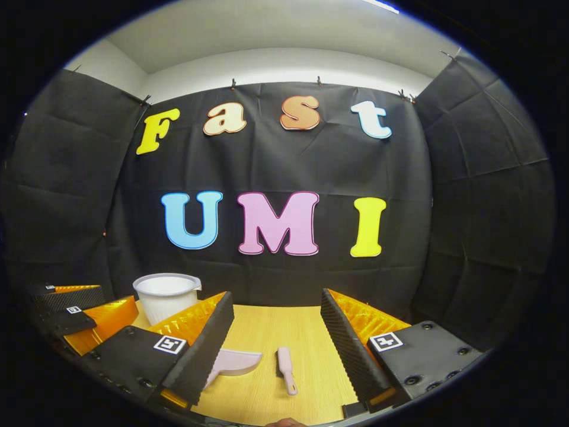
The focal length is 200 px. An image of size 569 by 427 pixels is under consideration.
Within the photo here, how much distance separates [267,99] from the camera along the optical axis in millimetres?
797

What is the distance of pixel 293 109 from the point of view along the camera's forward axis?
800 mm

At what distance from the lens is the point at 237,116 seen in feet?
2.602

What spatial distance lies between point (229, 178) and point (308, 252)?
0.492 metres

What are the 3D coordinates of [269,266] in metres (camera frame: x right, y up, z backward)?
(-0.062, -0.255, -0.772)

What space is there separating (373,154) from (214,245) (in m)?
0.864

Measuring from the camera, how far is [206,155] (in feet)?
2.557

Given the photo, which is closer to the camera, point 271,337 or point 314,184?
point 271,337

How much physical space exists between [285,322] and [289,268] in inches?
10.20

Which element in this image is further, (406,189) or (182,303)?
(406,189)

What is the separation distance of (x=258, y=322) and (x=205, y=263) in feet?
1.229

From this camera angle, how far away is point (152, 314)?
36.9cm

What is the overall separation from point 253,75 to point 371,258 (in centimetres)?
127.9

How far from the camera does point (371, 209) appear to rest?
0.773m

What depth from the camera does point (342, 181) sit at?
30.64 inches

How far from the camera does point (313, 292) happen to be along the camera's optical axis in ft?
2.533

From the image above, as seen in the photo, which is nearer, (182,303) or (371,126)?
(182,303)

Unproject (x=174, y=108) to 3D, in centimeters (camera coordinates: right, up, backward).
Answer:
(-60.8, 68.4, -78.0)

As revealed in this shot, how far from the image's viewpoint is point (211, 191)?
777 millimetres

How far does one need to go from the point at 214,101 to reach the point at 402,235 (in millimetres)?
1213

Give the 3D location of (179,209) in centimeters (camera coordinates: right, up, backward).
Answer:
(-47.6, 2.3, -77.0)
